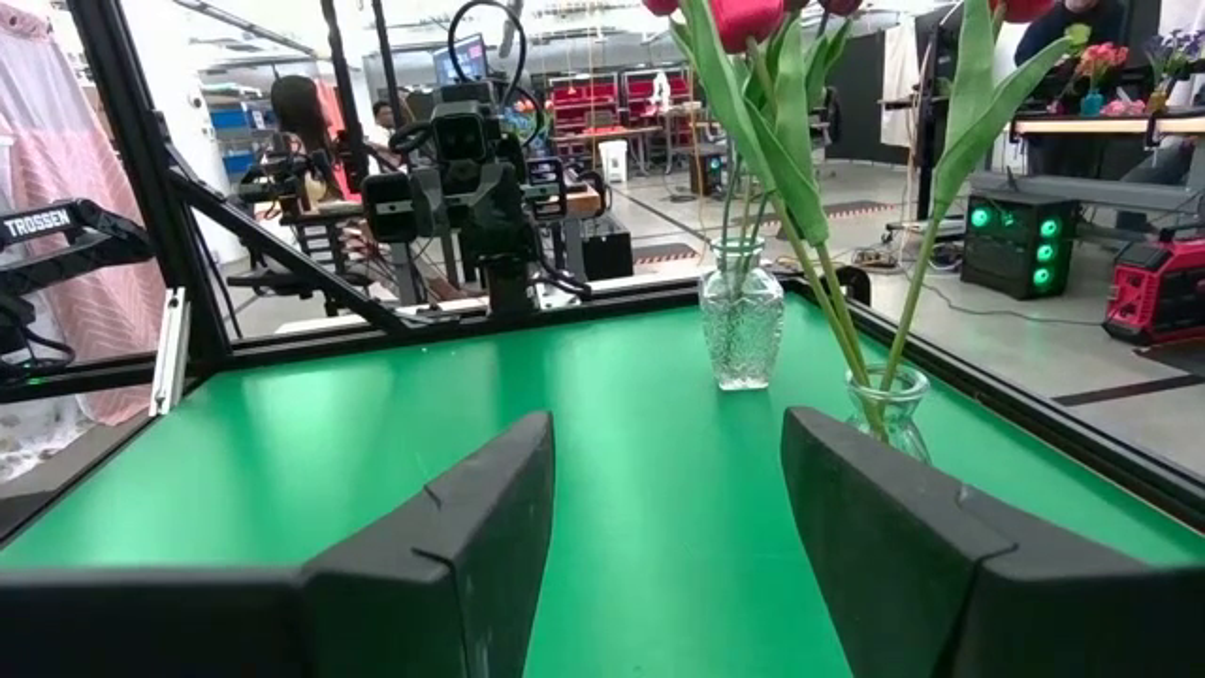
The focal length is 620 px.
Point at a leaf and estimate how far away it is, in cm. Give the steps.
Location: (964, 153)
Edge pixels: (934, 195), (1045, 48)
Size in pixels = sqrt((1045 - 934)**2 + (195 - 48)**2) = 184 px
Physical size ~ 8.5 cm
Distance = focal length * physical size / size in pixels = 620 * 8.5 / 184 = 28.6 cm
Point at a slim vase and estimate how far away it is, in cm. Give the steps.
Location: (739, 289)
Edge pixels: (703, 314), (782, 314)
Size in pixels = 782 - 703 = 79 px
Physical size ~ 6.9 cm
Distance = focal length * physical size / size in pixels = 620 * 6.9 / 79 = 54.2 cm
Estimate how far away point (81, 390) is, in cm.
75.0
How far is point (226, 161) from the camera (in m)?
4.723
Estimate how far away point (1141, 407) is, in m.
2.121
